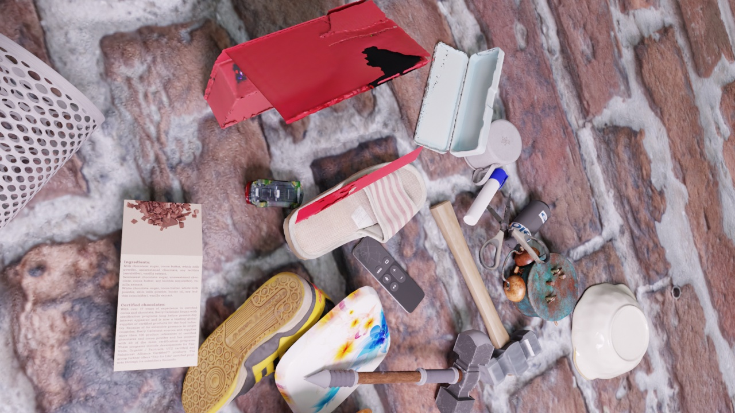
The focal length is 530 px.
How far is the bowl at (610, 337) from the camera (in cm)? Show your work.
Edge pixels: (609, 283), (609, 378)
Actual span across the line of sight ≈ 18.7 cm
Apparent span = 378 - 283 = 95 px
Depth = focal length · actual span / apparent span = 530 · 18.7 / 95 = 104.3 cm
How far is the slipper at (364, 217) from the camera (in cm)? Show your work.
Edge pixels: (292, 253), (421, 176)
Actual span across the line of sight ≈ 23.2 cm
Apparent span = √((421 - 292)² + (253 - 176)²) = 150 px
Depth = focal length · actual span / apparent span = 530 · 23.2 / 150 = 82.0 cm
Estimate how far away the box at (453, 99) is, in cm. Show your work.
Edge pixels: (479, 52), (457, 156)
Actual span across the line of sight ≈ 18.5 cm
Apparent span = √((479 - 457)² + (156 - 52)²) = 106 px
Depth = focal length · actual span / apparent span = 530 · 18.5 / 106 = 92.5 cm
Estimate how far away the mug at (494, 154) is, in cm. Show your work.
Edge pixels: (515, 126), (472, 181)
Actual span across the line of sight ≈ 12.3 cm
Apparent span = √((515 - 472)² + (181 - 126)²) = 70 px
Depth = focal length · actual span / apparent span = 530 · 12.3 / 70 = 93.1 cm
